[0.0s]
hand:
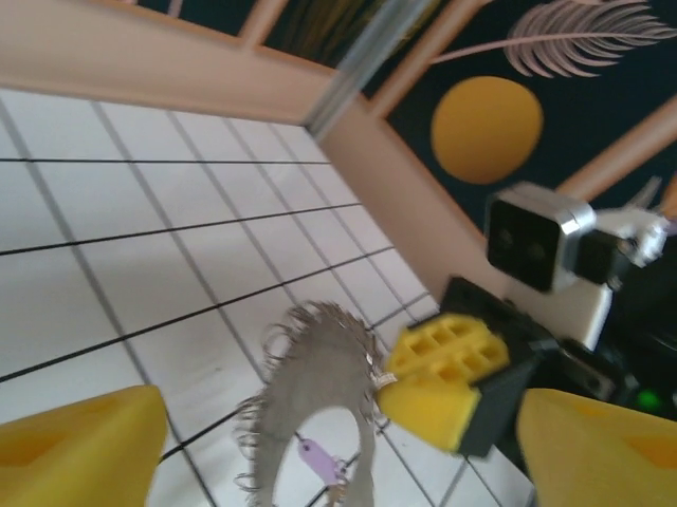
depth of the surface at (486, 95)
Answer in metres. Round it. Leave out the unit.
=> 0.69
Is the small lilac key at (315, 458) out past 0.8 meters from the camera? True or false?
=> false
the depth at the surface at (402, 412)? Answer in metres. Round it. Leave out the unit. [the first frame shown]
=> 0.18
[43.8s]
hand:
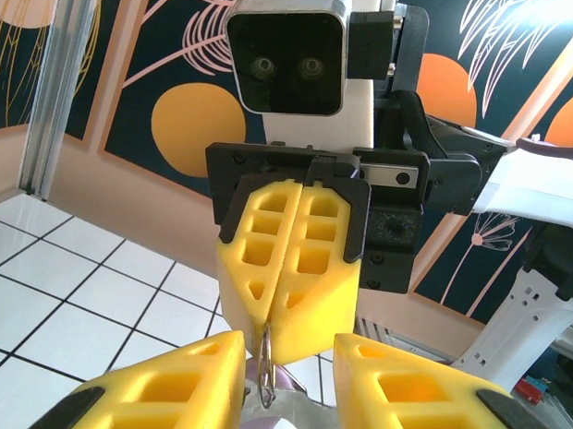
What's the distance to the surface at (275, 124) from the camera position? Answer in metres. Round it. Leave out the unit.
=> 0.17
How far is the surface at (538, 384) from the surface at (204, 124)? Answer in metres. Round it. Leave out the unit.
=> 0.96
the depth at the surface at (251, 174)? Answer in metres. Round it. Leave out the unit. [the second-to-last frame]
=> 0.61
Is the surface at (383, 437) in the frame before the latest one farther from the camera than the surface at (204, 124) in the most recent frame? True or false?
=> false
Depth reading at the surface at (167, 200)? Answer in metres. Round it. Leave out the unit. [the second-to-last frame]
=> 0.47
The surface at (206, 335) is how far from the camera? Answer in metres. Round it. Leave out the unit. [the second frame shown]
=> 0.56
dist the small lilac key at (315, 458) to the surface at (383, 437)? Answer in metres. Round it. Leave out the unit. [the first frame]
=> 0.10
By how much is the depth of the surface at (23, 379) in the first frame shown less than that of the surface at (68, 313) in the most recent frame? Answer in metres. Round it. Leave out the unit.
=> 0.19
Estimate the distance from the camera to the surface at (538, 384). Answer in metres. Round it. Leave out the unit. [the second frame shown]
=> 0.86
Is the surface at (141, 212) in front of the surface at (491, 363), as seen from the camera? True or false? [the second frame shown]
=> false
